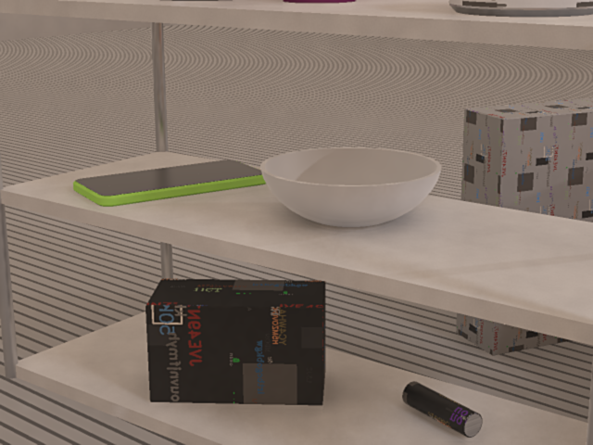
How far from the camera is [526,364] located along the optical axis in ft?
2.842

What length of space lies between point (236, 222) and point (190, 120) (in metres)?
1.339

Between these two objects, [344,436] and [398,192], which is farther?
[344,436]

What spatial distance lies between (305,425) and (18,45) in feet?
9.599

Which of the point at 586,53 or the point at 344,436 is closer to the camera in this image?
the point at 344,436

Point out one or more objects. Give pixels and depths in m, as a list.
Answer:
- box (236, 341): 0.758 m
- battery (442, 409): 0.729 m

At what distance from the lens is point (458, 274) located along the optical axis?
59.8 centimetres

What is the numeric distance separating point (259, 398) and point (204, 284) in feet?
0.324

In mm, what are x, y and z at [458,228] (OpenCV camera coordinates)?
(108, 4, 692)

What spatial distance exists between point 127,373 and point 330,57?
2.313 meters

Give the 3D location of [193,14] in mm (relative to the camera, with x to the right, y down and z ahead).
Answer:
(-64, -129, 642)

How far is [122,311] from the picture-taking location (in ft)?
3.262

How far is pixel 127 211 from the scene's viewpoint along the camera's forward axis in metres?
0.739

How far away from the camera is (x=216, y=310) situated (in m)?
0.752

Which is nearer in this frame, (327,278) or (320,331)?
(327,278)

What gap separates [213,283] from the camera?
2.630 ft

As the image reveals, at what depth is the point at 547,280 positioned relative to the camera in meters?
0.587

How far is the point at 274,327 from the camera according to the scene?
75.3 cm
